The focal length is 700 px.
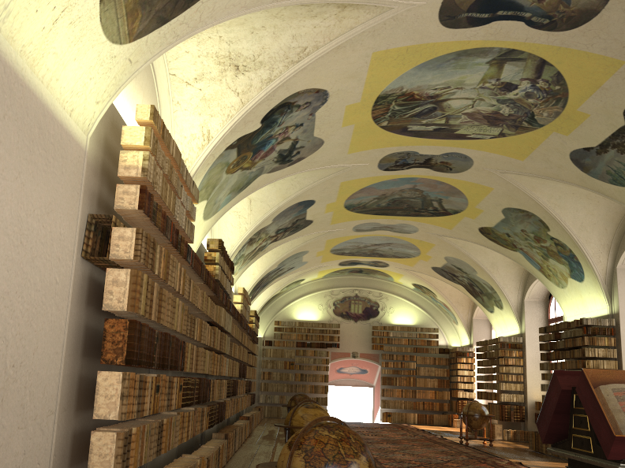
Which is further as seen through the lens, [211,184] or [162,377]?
[211,184]

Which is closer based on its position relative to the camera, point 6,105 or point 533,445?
point 6,105

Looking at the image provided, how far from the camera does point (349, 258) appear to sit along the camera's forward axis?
3225 centimetres

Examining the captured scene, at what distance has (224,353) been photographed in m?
18.0

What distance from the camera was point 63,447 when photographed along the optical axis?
7304 millimetres

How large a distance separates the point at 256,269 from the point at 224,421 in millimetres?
5804

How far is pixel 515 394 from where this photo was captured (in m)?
27.8

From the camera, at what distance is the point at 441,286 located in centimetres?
3440

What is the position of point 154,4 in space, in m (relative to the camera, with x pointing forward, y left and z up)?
(7.15, 1.64, 2.38)

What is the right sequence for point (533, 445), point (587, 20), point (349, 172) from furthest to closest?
point (533, 445) > point (349, 172) > point (587, 20)

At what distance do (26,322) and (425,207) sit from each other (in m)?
18.0

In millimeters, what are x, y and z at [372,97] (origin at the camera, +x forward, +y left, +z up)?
(13708, -1164, 2682)

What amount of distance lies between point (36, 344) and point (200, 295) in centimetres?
657

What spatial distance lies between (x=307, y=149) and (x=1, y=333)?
1073 centimetres

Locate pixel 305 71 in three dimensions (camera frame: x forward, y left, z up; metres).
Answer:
(11.48, 0.12, 2.68)

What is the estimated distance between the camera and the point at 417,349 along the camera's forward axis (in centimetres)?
3598

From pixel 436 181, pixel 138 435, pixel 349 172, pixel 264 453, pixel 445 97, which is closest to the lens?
pixel 138 435

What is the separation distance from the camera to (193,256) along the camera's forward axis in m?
11.6

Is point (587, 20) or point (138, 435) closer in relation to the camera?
point (138, 435)

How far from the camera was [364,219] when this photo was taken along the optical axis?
969 inches

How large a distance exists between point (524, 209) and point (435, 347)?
1815 centimetres

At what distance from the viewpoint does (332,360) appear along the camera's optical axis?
3655 centimetres

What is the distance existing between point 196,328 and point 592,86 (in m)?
8.38
